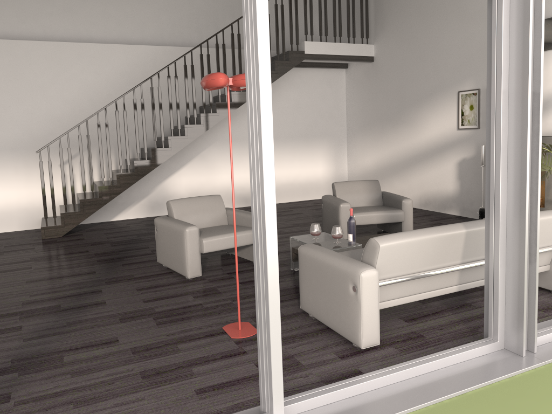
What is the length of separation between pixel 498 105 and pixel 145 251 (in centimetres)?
448

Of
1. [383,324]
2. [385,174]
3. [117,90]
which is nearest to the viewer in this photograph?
[383,324]

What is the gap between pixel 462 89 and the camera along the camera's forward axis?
23.7 ft

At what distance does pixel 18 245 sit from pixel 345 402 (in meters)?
5.75

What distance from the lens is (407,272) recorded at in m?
3.17

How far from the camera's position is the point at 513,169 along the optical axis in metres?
2.77

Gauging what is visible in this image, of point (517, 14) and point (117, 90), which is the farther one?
point (117, 90)

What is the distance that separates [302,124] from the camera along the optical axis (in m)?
9.70

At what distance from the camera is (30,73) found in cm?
757

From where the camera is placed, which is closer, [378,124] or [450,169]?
[450,169]

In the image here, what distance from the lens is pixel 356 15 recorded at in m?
9.50

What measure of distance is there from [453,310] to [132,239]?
178 inches

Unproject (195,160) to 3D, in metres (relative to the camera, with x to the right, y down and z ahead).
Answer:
(-1.48, -0.51, 8.83)

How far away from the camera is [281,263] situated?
16.8 feet

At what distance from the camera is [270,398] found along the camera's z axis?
2213mm

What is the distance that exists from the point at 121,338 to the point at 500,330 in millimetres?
2503

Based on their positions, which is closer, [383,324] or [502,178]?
[502,178]

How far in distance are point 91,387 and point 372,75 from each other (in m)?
7.84

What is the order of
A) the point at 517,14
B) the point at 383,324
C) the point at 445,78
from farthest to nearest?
the point at 445,78, the point at 383,324, the point at 517,14

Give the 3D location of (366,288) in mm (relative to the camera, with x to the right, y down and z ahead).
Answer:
(555, 613, 2939)

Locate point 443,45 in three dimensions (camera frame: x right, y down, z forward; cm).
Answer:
(264, -224, 750)

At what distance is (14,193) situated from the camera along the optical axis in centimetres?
762

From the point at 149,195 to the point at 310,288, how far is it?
566 cm
